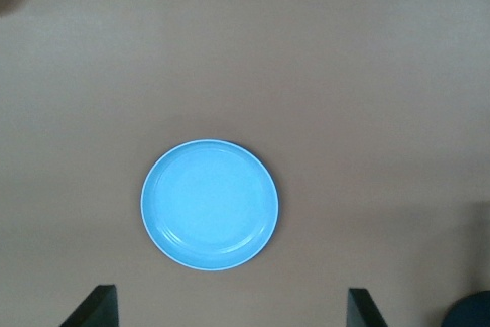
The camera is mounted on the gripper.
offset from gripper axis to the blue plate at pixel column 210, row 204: left 6.1 centimeters / down 6.1 centimeters
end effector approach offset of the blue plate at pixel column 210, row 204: 41.0 centimeters
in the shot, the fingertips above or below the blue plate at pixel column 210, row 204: below
